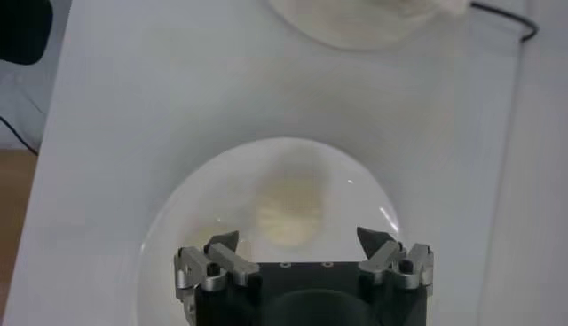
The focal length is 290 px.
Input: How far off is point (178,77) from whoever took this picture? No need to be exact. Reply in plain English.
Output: Measured from the camera, point (178,77) is 31 cm away.
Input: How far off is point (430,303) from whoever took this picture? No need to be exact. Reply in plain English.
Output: Measured from the camera, point (430,303) is 41 cm away.
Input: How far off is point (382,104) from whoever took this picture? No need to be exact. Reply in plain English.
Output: Measured from the camera, point (382,104) is 38 cm away.
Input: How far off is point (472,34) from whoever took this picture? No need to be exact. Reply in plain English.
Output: Measured from the camera, point (472,34) is 42 cm away.
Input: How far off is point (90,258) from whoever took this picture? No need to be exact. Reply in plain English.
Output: Measured from the camera, point (90,258) is 29 cm away.
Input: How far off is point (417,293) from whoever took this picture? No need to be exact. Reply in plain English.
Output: Measured from the camera, point (417,293) is 14 cm away.
